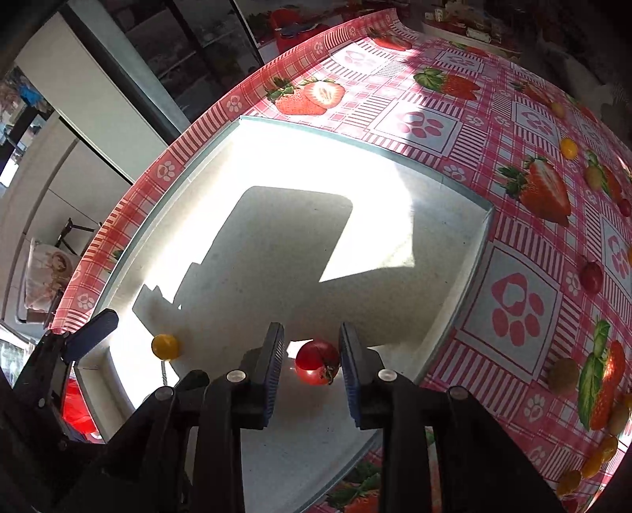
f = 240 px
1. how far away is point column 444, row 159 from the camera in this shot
0.156 metres
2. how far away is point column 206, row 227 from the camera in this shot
0.178 metres
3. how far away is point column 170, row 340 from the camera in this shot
0.138 metres
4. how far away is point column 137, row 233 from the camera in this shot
0.154 metres
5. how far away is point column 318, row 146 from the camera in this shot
0.156 metres
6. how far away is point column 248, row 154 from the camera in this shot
0.189 metres
